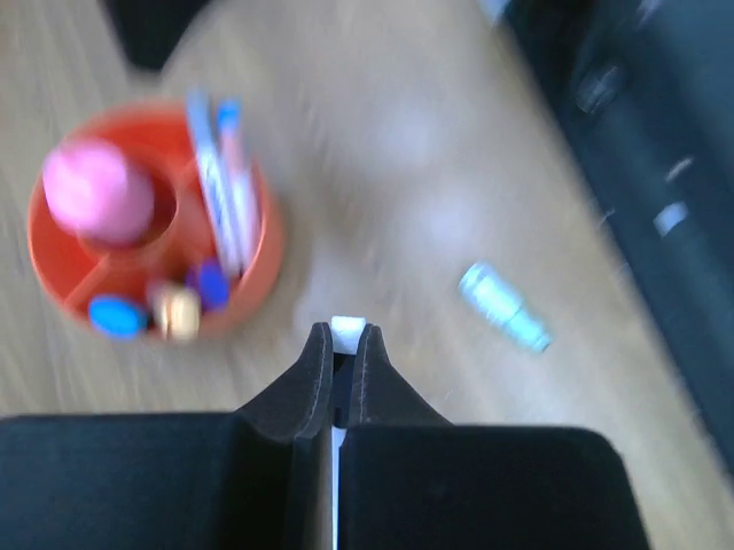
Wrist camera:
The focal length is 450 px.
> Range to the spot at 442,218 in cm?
Roughly 38.5cm.
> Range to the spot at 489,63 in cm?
Roughly 41.1cm.
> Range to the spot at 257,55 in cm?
Roughly 40.9cm.
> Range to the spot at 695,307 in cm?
Roughly 37.4cm.
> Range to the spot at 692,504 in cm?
Roughly 34.7cm.
